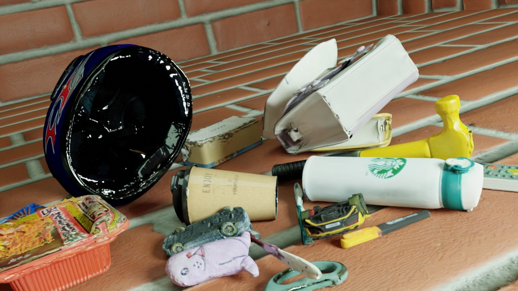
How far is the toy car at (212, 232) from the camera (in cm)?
64.5
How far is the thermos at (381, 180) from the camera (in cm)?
65.6
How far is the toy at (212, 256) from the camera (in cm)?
57.4
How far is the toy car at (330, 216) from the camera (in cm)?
59.8
